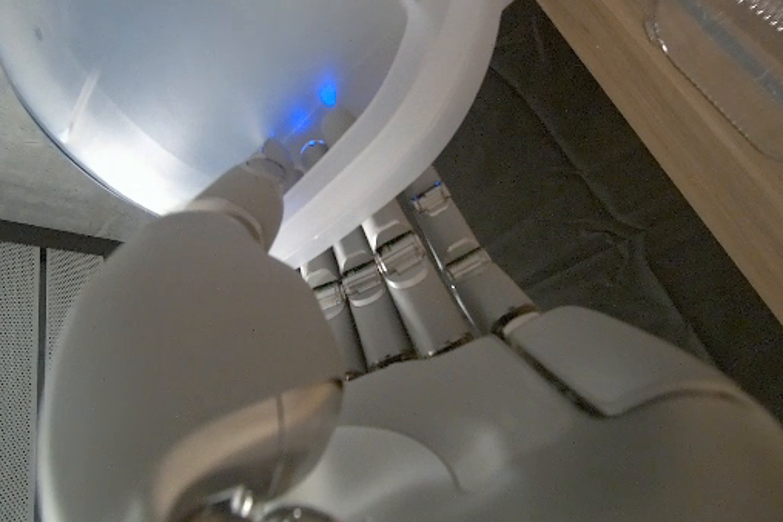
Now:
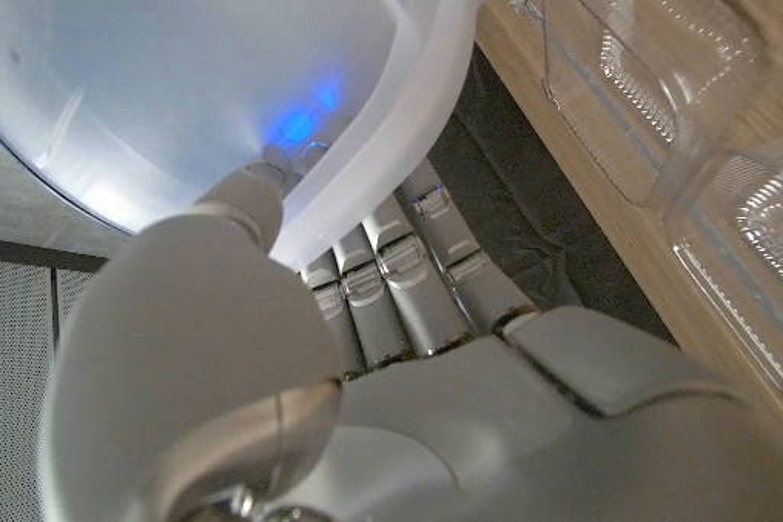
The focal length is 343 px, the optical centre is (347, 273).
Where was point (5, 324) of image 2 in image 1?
[65, 308]
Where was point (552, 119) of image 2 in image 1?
[635, 79]
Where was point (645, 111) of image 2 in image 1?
out of view
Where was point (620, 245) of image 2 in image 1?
[719, 225]
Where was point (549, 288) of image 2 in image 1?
[623, 275]
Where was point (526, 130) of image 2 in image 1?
[597, 97]
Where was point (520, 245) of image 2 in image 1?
[588, 227]
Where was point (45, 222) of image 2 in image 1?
[99, 213]
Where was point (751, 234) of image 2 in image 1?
out of view
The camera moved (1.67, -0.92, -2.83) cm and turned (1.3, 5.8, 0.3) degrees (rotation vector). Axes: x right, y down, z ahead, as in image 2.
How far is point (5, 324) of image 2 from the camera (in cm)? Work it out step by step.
In image 1: (65, 308)
Lens distortion: small
Without the rotation = (65, 308) rotated by (-1.3, -5.8, -0.3) degrees = (1, 321)
Shift in x = 1 - 5 = -4 px, too small to triangulate
Estimated depth ≈ 112.3 cm
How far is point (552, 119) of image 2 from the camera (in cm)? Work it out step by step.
In image 1: (635, 79)
Lens distortion: small, but non-square pixels can throw off triangulation
Estimated depth ≈ 48.2 cm
